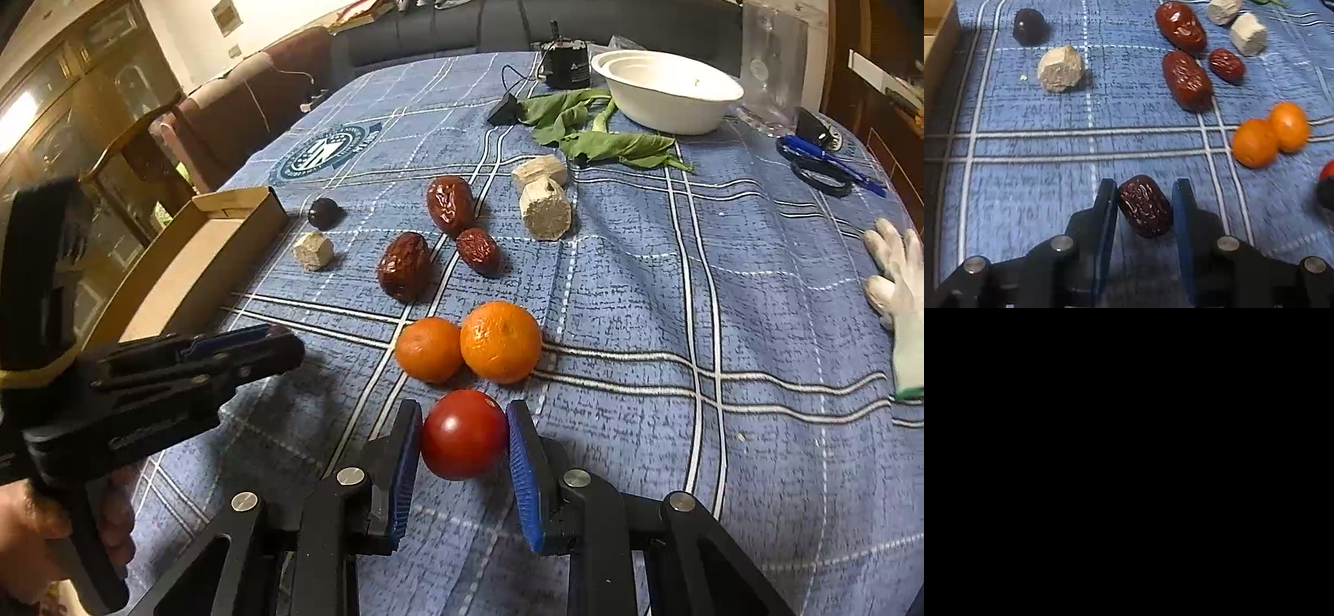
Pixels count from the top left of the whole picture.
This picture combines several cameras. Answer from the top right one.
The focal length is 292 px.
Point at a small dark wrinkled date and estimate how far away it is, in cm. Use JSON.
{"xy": [1145, 205], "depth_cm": 11.1}
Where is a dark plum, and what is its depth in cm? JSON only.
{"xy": [1029, 26], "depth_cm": 18.1}
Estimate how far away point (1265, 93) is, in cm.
21.4
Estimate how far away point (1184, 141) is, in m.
0.174
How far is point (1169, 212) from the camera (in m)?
0.116
